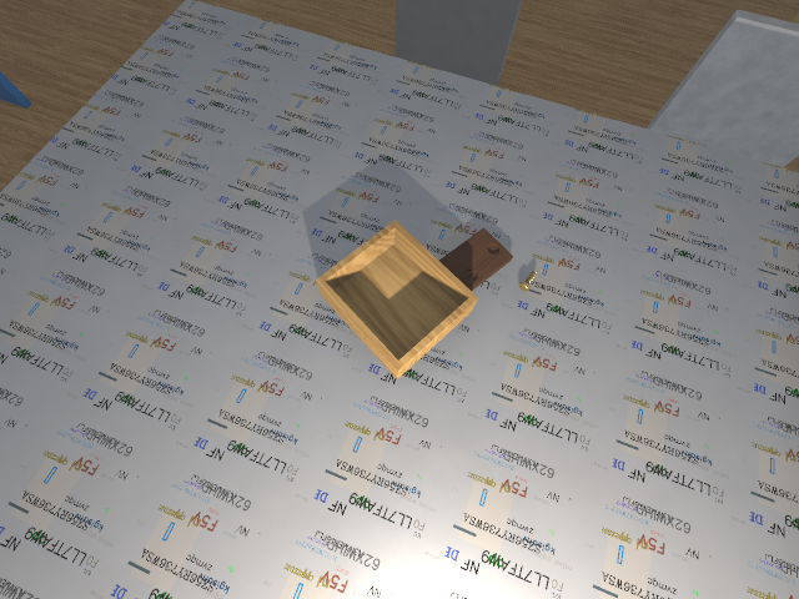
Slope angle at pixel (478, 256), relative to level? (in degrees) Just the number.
0
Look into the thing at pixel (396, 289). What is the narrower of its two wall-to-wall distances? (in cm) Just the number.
12
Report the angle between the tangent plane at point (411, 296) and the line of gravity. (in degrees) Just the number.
90
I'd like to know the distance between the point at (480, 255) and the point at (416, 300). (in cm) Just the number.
11
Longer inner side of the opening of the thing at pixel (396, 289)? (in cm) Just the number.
14
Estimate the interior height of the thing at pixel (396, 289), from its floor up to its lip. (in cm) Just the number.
4
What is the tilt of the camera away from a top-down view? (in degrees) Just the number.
23
